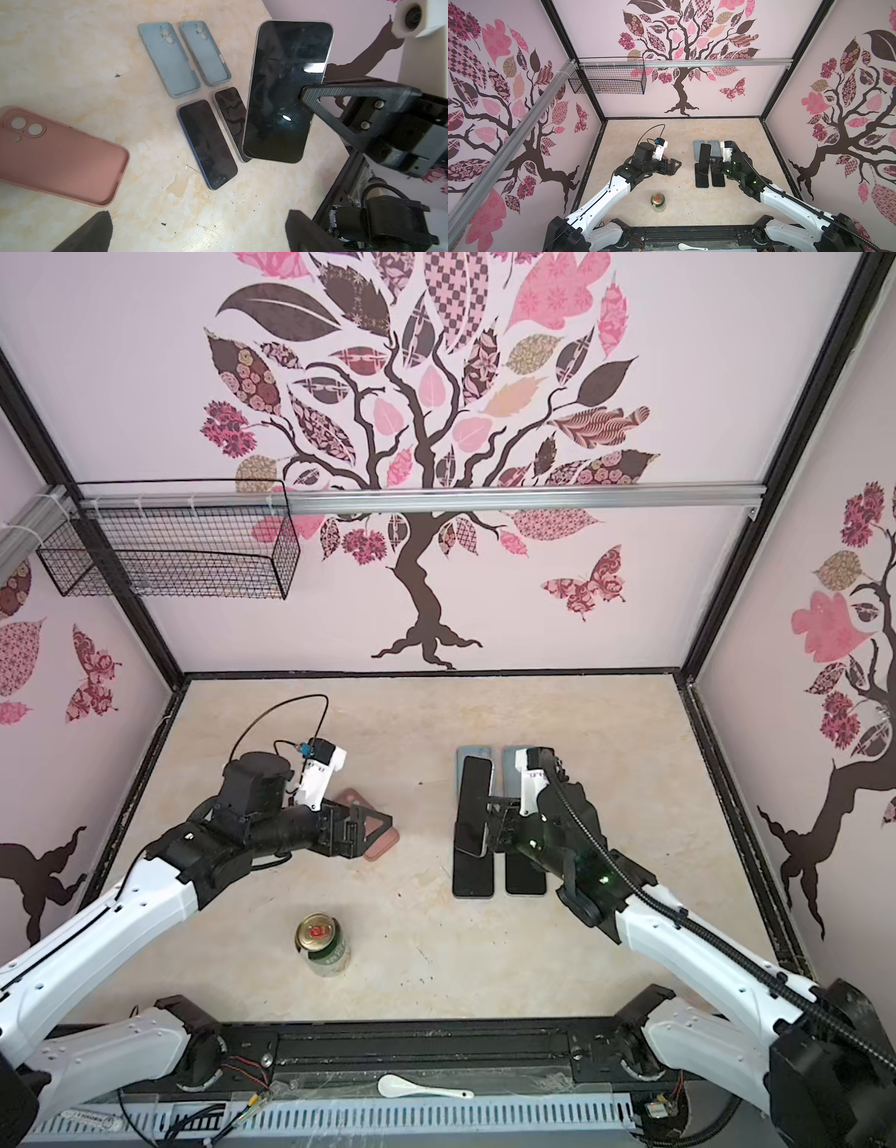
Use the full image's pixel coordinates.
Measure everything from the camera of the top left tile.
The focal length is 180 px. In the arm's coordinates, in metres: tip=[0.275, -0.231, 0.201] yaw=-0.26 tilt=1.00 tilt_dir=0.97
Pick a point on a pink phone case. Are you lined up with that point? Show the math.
Pink phone case: pixel (54, 160)
Where the gripper would land, going straight down: (131, 216)
Gap right in the picture ≈ -0.102 m
Gap up in the picture ≈ 0.061 m
Picture right, in the arm's axes = (cos(yaw), sin(yaw)) = (cos(-0.26), sin(-0.26)) = (0.966, -0.257)
Picture up, in the arm's axes = (-sin(yaw), cos(yaw)) = (0.257, 0.966)
Move = gap right × picture right + gap up × picture up = -0.102 × (0.966, -0.257) + 0.061 × (0.257, 0.966) = (-0.083, 0.085) m
Goal = tip + move = (0.275, -0.231) + (-0.083, 0.085) = (0.192, -0.146) m
Distance to move = √((-0.083)² + 0.085²) = 0.119 m
Lined up (within 0.02 m)? 0.119 ≥ 0.02, so no
